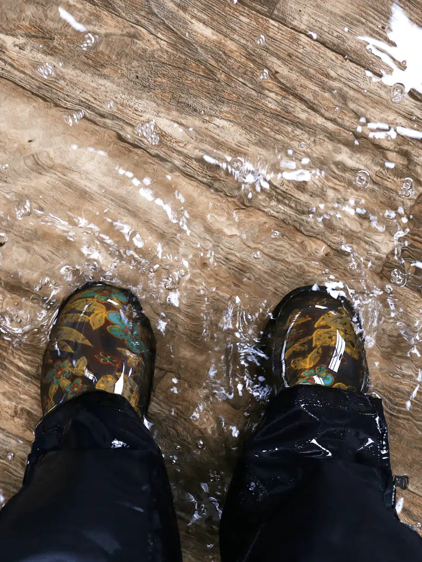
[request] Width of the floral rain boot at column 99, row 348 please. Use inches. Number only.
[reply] 4.2
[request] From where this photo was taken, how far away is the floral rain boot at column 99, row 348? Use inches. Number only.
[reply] 22.1
